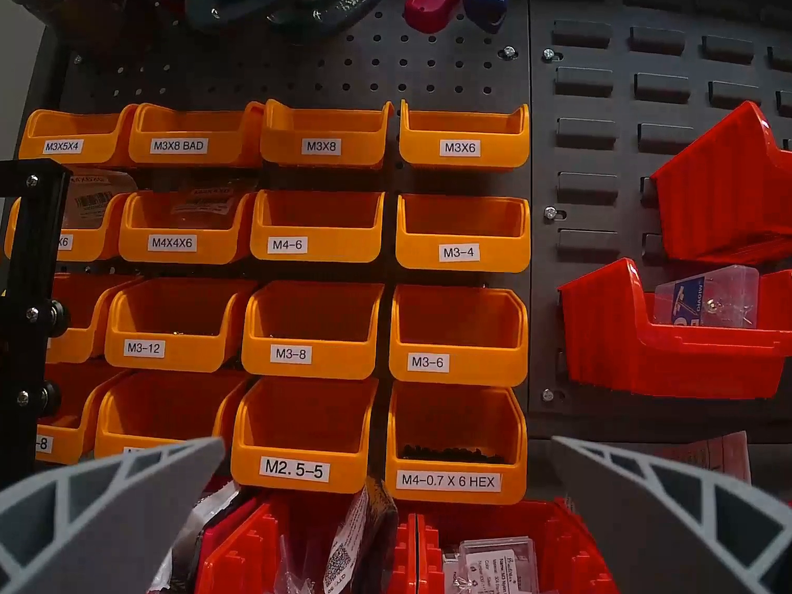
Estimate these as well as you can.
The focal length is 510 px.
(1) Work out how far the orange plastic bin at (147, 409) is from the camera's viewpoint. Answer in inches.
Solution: 14.9 inches.
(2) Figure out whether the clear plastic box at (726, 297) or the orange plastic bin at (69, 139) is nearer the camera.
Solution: The clear plastic box.
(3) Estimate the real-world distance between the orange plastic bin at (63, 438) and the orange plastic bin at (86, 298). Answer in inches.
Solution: 4.5 inches.
